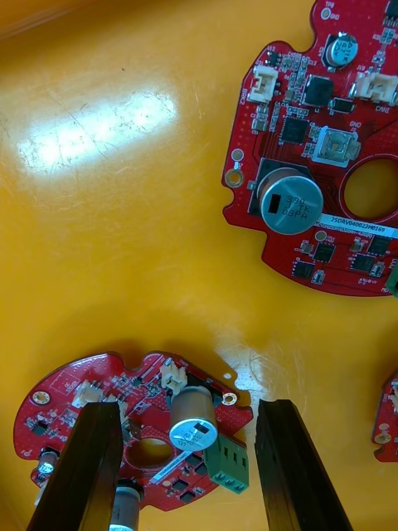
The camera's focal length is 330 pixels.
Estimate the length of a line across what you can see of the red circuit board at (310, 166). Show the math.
Real size: about 7.1 cm
Edge pixels: (310, 48), (310, 286)
Size in the image = 286 - 48 = 238 px
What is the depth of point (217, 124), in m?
0.10
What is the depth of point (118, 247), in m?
0.12
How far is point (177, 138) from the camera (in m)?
0.10
